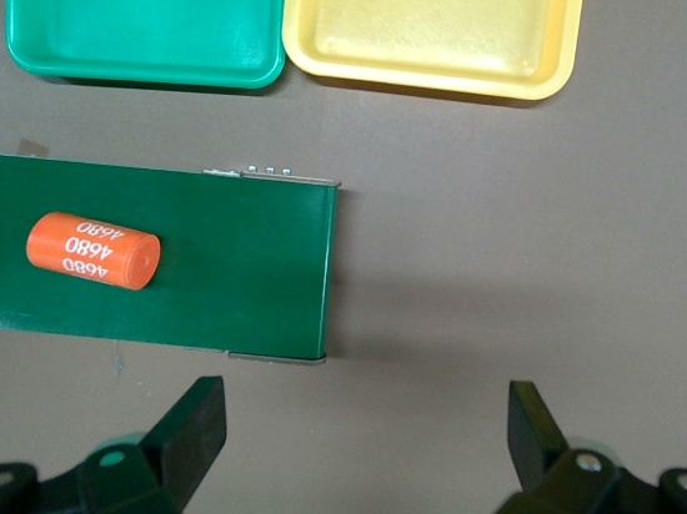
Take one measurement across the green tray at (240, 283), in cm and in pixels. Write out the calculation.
True size ≈ 14.6 cm
Edges: (156, 342), (169, 172)
Apparent size = √((169 - 156)² + (342 - 172)²) = 170 px
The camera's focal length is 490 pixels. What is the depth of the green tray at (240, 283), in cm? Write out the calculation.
Depth = focal length × true size / apparent size = 490 × 14.6 / 170 = 42.1 cm
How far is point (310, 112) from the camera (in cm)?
46.5
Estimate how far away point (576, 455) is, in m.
0.107
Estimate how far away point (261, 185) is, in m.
0.401
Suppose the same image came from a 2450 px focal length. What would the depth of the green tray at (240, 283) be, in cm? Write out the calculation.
Depth = focal length × true size / apparent size = 2450 × 14.6 / 170 = 210.4 cm
